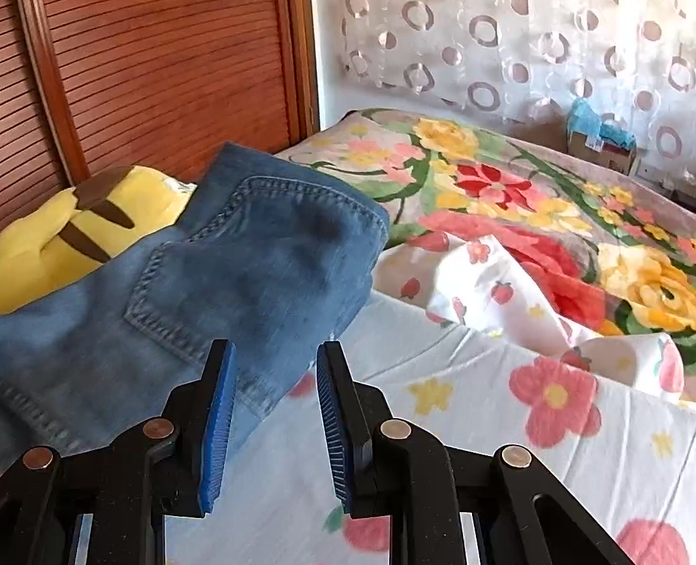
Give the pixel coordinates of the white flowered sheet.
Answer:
(474, 393)

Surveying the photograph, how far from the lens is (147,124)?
697 mm

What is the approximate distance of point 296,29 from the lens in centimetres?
97.4

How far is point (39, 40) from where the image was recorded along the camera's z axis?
0.419 m

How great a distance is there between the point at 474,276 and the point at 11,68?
0.789 meters

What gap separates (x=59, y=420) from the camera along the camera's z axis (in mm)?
156

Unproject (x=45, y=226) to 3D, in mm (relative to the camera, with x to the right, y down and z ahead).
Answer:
(-385, -69, 424)

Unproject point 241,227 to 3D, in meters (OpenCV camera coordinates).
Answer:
(-0.069, -0.036, 0.262)

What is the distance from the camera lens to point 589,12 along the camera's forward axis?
119.3 centimetres

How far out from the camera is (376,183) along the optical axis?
907 millimetres

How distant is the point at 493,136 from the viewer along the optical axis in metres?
1.177

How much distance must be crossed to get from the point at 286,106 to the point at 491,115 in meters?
1.084

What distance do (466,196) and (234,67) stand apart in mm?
617

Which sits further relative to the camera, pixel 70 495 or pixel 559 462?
pixel 559 462

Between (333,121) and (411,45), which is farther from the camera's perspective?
(333,121)

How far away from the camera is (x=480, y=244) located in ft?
2.127

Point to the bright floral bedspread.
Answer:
[540, 211]

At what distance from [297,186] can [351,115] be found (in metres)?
1.113

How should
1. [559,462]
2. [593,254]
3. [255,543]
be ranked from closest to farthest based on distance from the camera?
[255,543], [559,462], [593,254]
